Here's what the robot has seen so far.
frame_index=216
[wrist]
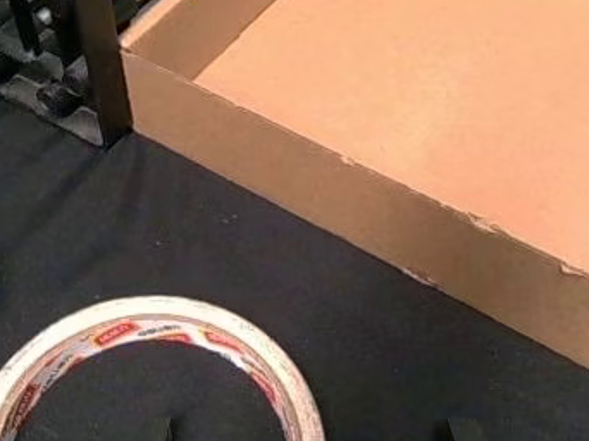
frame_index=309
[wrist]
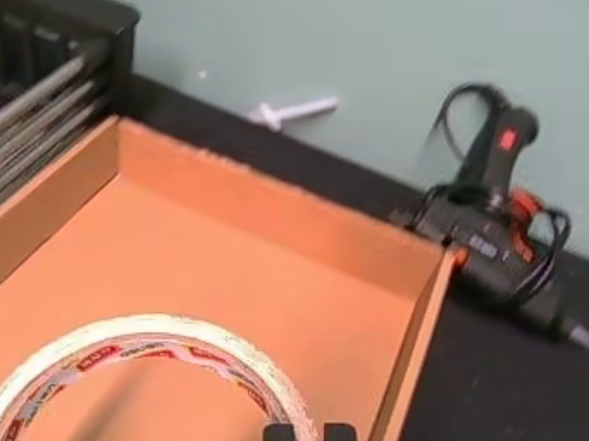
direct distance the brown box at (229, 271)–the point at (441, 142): 16.6 cm
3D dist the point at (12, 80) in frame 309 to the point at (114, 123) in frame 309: 9.3 cm
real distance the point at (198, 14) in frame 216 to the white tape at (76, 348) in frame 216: 13.0 cm
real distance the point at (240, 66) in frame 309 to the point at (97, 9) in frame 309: 12.1 cm
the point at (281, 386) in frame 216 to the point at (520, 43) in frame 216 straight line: 19.1 cm
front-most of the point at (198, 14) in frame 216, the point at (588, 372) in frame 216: the point at (588, 372) in frame 216
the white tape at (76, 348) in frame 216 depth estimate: 19.2 cm
